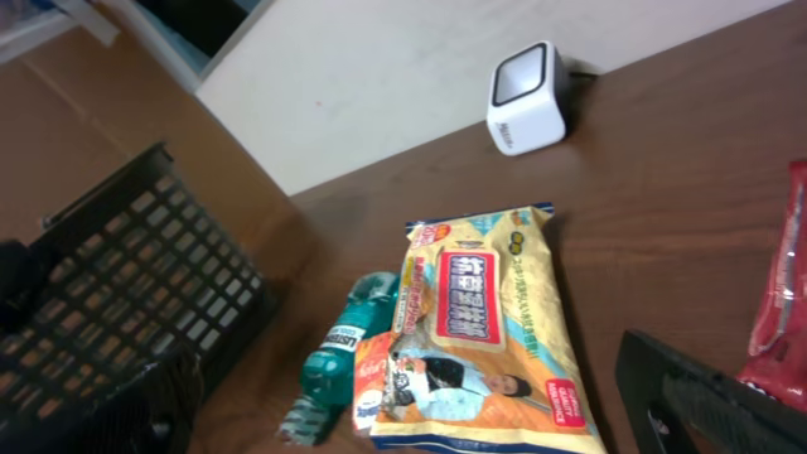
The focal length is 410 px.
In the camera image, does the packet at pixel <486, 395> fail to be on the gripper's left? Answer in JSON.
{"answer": "yes"}
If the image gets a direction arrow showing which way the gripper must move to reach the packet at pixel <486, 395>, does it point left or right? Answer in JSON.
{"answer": "right"}
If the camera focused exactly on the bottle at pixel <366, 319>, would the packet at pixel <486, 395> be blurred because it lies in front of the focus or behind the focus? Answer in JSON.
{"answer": "in front of the focus"}
